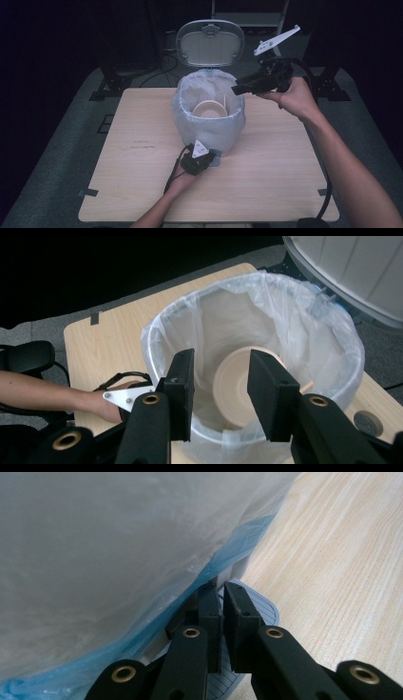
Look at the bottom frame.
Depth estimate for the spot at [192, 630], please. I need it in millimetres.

70mm, roughly.

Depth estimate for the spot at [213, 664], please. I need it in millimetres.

78mm, roughly.

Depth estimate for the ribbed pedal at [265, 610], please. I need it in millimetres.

121mm, roughly.

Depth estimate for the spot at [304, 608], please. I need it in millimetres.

130mm, roughly.

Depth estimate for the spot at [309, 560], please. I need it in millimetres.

156mm, roughly.

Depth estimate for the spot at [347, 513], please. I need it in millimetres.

191mm, roughly.

